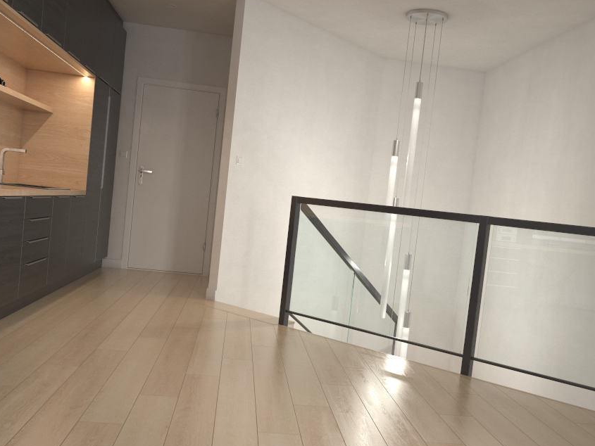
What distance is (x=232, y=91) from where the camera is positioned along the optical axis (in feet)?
18.2

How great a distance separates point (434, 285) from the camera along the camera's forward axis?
4023mm

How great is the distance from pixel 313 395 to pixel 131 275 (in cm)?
392

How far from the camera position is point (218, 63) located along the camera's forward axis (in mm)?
7051

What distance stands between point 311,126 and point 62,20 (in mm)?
2565

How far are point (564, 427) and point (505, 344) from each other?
0.75 meters

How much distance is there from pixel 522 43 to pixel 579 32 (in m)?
0.78

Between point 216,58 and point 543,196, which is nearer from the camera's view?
point 543,196

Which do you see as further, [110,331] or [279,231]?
[279,231]

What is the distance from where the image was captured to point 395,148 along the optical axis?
549 cm

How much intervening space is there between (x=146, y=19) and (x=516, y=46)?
381cm

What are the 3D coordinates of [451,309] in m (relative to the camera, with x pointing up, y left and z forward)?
(-0.55, -0.98, 3.94)

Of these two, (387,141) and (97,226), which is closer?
(97,226)

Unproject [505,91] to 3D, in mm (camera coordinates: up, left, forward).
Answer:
(1418, -2232, 6684)

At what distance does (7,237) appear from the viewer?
3.94 m

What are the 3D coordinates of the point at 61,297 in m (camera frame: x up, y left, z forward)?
(-0.60, 1.87, 5.00)

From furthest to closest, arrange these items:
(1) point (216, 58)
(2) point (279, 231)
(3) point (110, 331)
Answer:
1. (1) point (216, 58)
2. (2) point (279, 231)
3. (3) point (110, 331)

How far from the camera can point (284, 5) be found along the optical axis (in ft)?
18.7

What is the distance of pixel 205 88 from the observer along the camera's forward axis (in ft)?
23.1

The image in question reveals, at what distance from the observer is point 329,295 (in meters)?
4.56

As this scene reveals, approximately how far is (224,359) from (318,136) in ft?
10.9

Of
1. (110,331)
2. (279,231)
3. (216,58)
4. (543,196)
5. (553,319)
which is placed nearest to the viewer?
(553,319)

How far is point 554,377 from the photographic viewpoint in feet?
11.5
